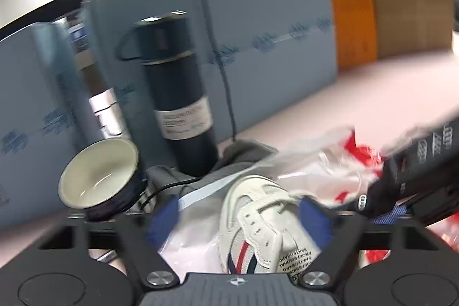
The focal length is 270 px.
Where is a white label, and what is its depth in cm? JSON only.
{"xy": [188, 122], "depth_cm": 31.0}
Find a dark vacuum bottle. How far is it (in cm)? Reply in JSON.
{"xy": [164, 43], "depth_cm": 26.5}
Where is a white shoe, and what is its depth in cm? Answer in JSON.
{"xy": [263, 236], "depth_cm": 19.7}
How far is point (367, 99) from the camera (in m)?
0.491
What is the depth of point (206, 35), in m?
0.372
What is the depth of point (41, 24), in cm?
27.1
